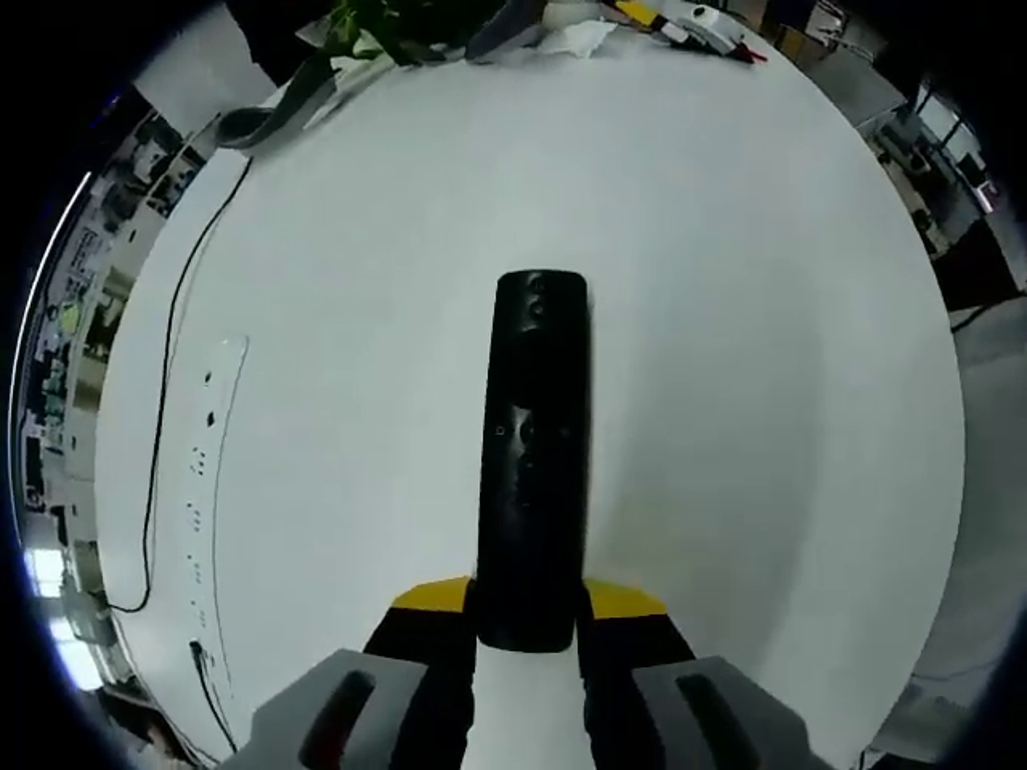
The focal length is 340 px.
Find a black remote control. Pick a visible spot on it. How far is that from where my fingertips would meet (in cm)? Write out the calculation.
Where the fingertips would meet: pixel (523, 539), depth ≈ 12.4 cm
Black remote control: pixel (525, 597), depth ≈ 9.9 cm
Ahead = object depth − fingertip depth = 9.9 − 12.4 = -2.5 cm
Right of the fingertips ≈ 0.1 cm
Down from the fingertips ≈ 1.1 cm
Distance = √(ahead² + right² + down²) = √((-2.5)² + 0.1² + 1.1²) = 2.7 cm
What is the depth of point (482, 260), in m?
0.155
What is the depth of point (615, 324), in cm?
14.3
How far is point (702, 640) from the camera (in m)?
0.115
